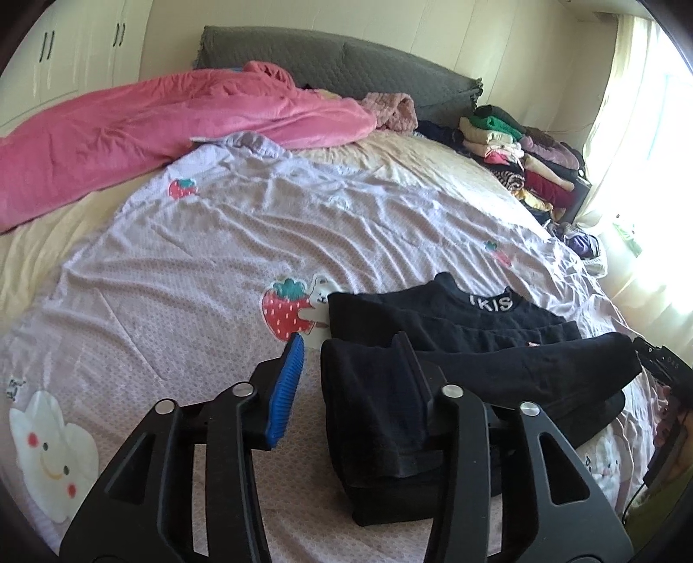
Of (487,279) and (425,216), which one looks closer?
(487,279)

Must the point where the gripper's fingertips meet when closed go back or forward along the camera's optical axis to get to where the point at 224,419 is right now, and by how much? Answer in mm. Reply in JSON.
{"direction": "back", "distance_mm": 69}

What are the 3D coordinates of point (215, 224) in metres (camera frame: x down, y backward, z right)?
(-0.067, -0.309, -0.167)

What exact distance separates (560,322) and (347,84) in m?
1.866

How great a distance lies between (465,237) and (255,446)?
0.464 metres

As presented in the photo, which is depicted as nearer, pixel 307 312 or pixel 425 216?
pixel 307 312

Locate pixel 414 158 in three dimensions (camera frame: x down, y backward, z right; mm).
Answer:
(-456, -945, 265)

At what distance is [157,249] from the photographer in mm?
252

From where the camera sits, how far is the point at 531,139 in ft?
4.381

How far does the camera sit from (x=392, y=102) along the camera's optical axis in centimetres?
135.1

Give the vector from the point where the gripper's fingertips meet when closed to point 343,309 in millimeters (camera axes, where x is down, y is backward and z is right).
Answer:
(-7, -96, -2)

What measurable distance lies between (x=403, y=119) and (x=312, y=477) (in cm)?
169.3

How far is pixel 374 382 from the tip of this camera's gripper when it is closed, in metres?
0.035

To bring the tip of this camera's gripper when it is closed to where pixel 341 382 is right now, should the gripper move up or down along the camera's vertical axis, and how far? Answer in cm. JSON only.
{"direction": "down", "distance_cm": 2.6}

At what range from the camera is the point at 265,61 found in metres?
1.359

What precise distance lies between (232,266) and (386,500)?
245mm

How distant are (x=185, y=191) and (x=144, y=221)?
0.116 meters

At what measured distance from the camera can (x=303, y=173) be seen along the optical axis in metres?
0.486

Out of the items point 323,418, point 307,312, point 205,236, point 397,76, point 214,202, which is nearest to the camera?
point 323,418

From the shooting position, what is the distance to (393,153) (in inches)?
36.70

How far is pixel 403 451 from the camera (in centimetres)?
11.9

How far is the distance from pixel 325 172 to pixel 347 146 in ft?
1.304

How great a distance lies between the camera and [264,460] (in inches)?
5.39

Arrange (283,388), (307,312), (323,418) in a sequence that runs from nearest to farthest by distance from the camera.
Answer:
1. (283,388)
2. (323,418)
3. (307,312)

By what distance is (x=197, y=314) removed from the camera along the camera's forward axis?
8.16 inches

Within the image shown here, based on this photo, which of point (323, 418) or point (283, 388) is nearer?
point (283, 388)

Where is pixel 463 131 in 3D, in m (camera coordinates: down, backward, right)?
(-1.058, -1.611, 0.861)
